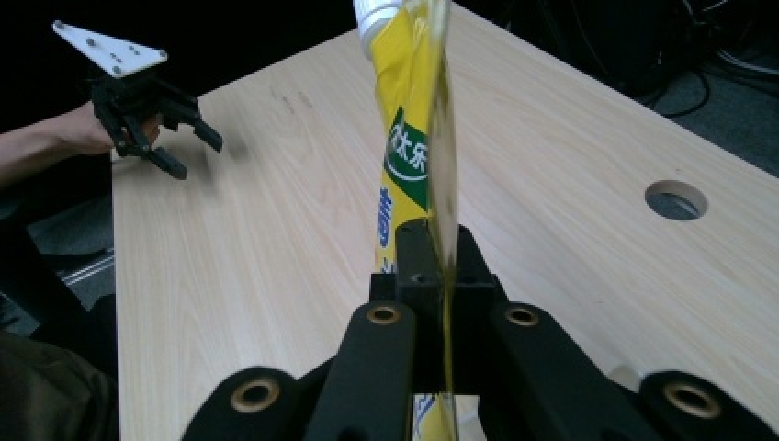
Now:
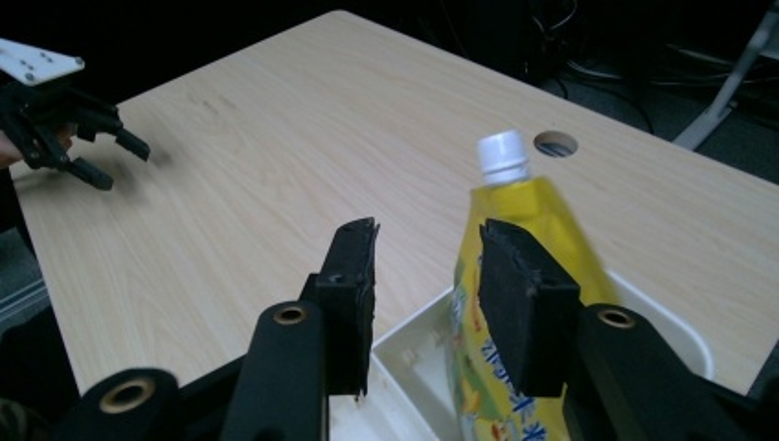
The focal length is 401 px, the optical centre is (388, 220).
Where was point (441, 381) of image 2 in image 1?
out of view
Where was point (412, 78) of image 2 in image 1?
[506, 88]
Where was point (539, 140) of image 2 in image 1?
[653, 190]
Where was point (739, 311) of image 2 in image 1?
out of view
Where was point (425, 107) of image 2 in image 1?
[514, 128]
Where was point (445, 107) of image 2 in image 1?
[539, 131]
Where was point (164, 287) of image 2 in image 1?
[208, 304]
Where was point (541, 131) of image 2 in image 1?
[658, 179]
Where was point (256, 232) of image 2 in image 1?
[304, 258]
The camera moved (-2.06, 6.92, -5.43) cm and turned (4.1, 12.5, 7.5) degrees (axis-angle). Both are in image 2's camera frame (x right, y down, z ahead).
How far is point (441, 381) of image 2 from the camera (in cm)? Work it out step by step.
Same point in image 1: out of view, so can't triangulate
Estimated depth ≈ 30.0 cm
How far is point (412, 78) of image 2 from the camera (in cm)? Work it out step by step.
Same point in image 1: (506, 88)
Lens distortion: small
Without the rotation = (506, 88) rotated by (-4.1, -12.5, -7.5) degrees = (399, 115)
Shift in y = 115 - 78 = 37 px
Pixels from centre = 115 - 220 = -105 px
Depth = (focal length · move down - pixels from centre · move ahead) / shift = (401 · 6.92 - (-105) · (-5.43)) / 37 = (2774.92 - 570.15) / 37 = 2204.77 / 37 = 59.6 cm
